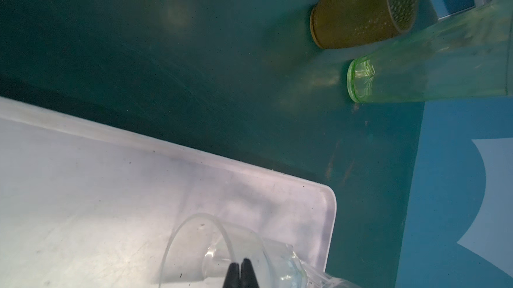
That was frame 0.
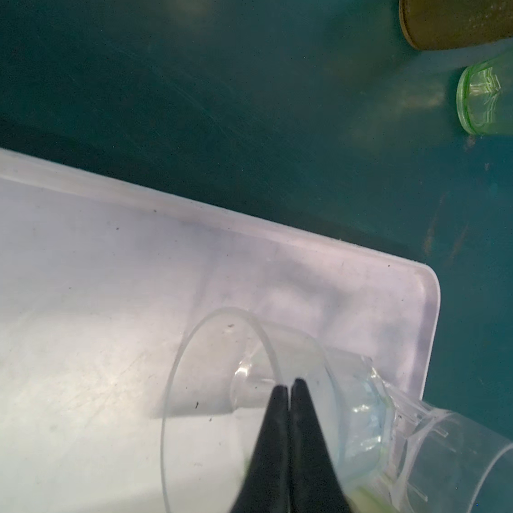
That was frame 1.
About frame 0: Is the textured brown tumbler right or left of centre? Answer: right
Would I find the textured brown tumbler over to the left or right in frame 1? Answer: right
